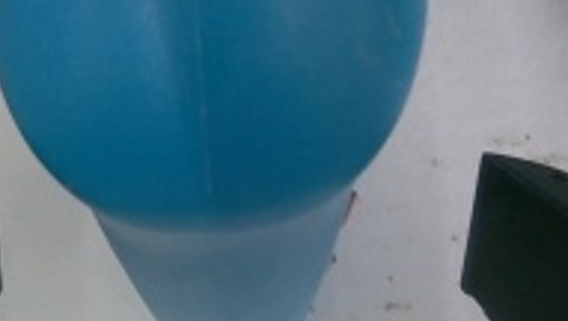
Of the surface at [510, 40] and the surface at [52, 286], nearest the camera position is the surface at [52, 286].
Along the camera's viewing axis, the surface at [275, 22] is 0.07 meters out.
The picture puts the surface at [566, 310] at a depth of 0.09 meters.
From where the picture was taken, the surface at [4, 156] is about 0.23 meters away.
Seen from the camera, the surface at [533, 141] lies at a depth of 0.24 meters.
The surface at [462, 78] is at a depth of 0.25 meters.
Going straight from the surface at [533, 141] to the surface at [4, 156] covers 0.19 meters.
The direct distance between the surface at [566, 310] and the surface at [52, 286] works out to 0.17 meters.
